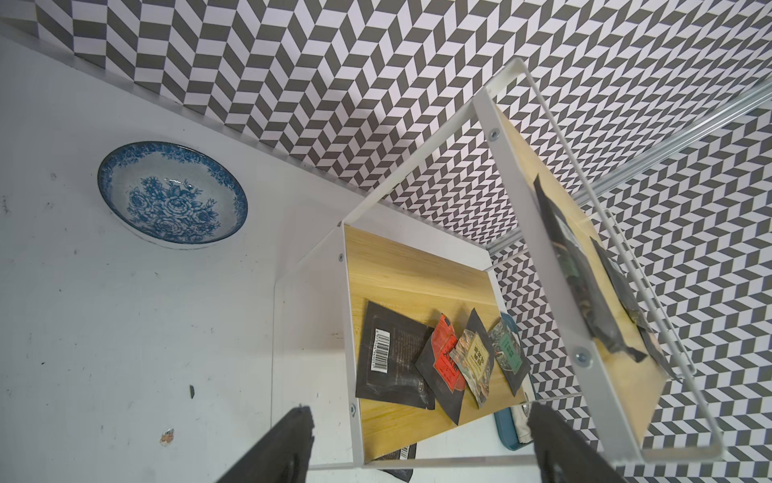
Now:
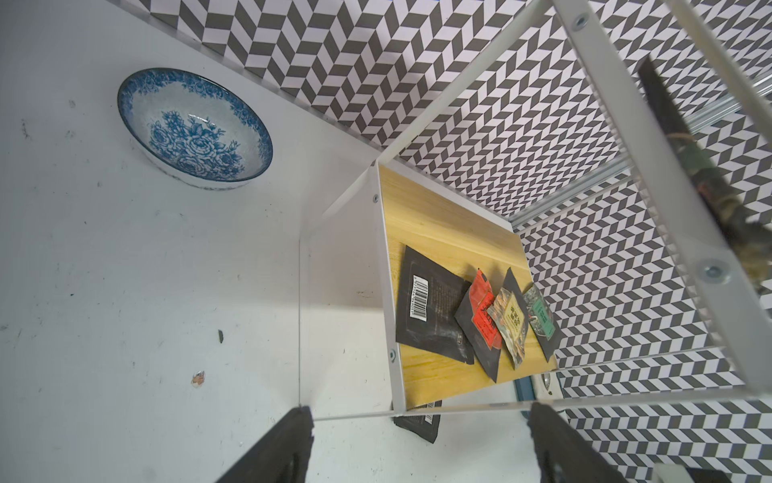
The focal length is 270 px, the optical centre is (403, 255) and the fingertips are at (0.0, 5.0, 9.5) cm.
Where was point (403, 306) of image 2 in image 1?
[365, 360]
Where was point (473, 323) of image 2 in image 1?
[435, 369]
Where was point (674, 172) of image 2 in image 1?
[556, 273]
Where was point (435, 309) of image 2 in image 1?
[397, 360]
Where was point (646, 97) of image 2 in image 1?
[539, 208]
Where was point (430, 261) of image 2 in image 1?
[393, 312]
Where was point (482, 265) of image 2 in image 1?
[447, 308]
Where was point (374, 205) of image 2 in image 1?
[339, 264]
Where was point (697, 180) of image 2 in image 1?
[569, 283]
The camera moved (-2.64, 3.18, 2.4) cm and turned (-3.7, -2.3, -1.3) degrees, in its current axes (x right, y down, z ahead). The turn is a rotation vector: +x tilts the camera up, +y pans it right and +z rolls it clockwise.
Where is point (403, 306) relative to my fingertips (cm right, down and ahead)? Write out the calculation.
In image 1: (365, 360)
Lens distortion: small, but non-square pixels can throw off triangulation
Depth by eye ~ 21.3 cm
Right of the camera ~ 0.0 cm
Down from the camera ~ 3.7 cm
From the fingertips = (right, down, depth) - fingertips = (0.0, 3.7, 21.3) - (0.0, 5.0, 9.5) = (0.0, -1.3, 11.8) cm
Is that point where the fingertips would close? no
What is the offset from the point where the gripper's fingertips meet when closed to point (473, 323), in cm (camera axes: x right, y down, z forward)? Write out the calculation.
In image 1: (435, 369)
Lens distortion: small
Without the rotation = (435, 369) rotated by (3.7, 2.3, 1.3) degrees = (443, 350)
Shift in x = 443 - 473 = -30 px
Pixels from centre = 443 - 403 = 40 px
Depth = (focal length * move right - pixels from centre * move ahead) / shift = (270 * (-2.64) - 40 * 2.4) / (-30) = (-712.8 - 96) / (-30) = -808.8 / (-30) = 27.0 cm
Right of the camera ~ 6.9 cm
Down from the camera ~ 6.3 cm
From the fingertips = (right, down, depth) - fingertips = (6.9, 6.3, 27.0) - (0.0, 5.0, 9.5) = (6.9, 1.3, 17.5) cm
Is that point where the fingertips would close? no
